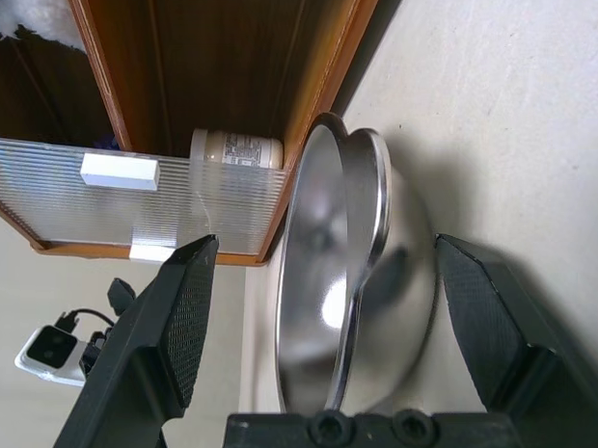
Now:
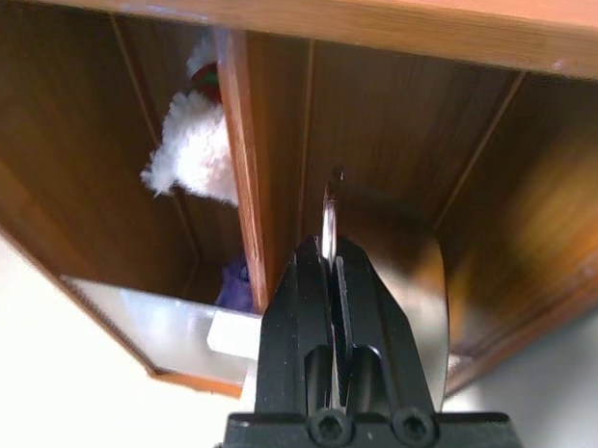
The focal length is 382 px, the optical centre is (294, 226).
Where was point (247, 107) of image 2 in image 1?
out of view
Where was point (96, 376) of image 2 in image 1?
out of view
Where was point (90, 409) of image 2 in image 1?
out of view
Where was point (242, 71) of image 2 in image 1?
out of view
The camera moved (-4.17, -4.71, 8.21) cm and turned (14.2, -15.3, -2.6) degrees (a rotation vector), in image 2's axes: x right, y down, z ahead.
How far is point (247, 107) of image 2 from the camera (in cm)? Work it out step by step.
Same point in image 1: out of view, so can't triangulate
Depth ≈ 15.8 cm
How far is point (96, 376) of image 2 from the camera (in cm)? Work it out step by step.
Same point in image 1: out of view, so can't triangulate
Depth ≈ 69.4 cm
